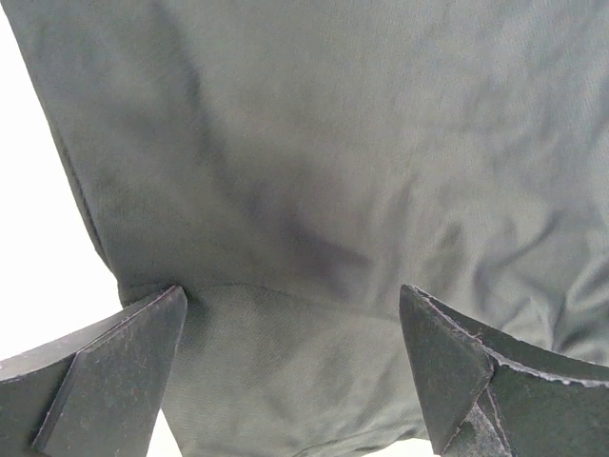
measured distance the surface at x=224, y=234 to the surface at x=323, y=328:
70 millimeters
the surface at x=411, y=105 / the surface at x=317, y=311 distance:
98 millimeters
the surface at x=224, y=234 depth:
145 millimeters
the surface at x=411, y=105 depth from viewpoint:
143 millimeters
